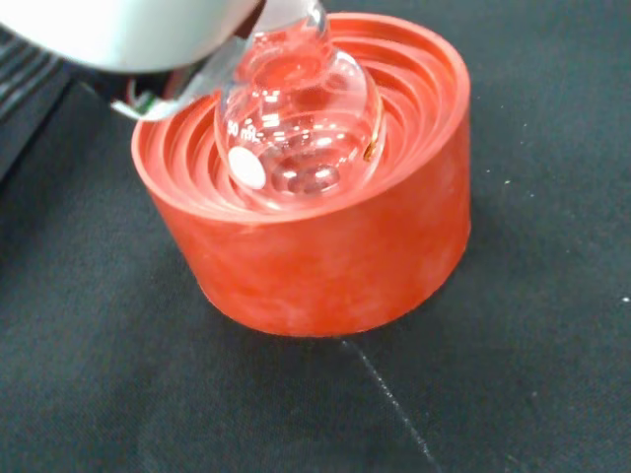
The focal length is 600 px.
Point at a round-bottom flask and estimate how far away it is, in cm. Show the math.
Position in the image: (301, 123)
Edges: (220, 154), (369, 75)
Apparent size = √((369 - 220)² + (154 - 75)²) = 169 px
Actual size ≈ 4.6 cm
Distance from the camera = focal length · actual size / apparent size = 600 · 4.6 / 169 = 16.3 cm
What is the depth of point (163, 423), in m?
0.161
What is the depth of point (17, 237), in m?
0.224
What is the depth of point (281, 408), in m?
0.157
